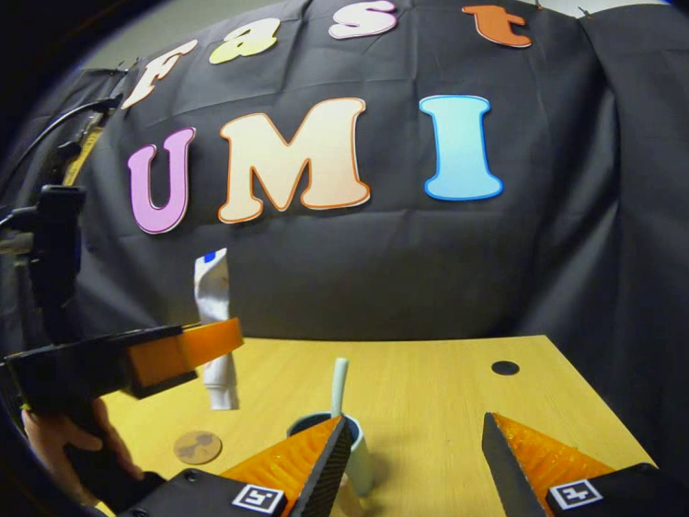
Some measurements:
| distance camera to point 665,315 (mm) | 347 |
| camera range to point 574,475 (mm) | 49 |
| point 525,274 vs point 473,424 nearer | point 473,424 |
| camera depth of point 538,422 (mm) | 279 |
